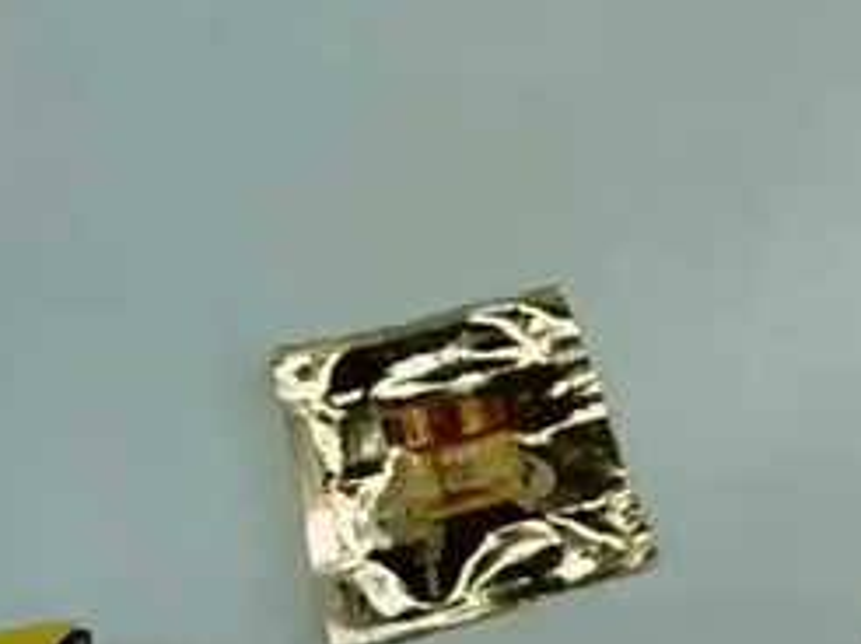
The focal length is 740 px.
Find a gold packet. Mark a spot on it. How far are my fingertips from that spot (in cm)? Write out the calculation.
Where the fingertips would meet: at (465, 584), depth ≈ 12.4 cm
Gold packet: at (467, 481), depth ≈ 14.0 cm
Forward = object depth − fingertip depth = 14.0 − 12.4 = 1.6 cm
Right of the fingertips ≈ 0.0 cm
Down from the fingertips ≈ -1.5 cm
Distance = √(forward² + right² + down²) = √(1.6² + 0.0² + (-1.5)²) = 2.2 cm
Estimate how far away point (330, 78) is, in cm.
19.7
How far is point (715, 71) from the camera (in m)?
0.202
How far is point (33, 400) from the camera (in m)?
0.146
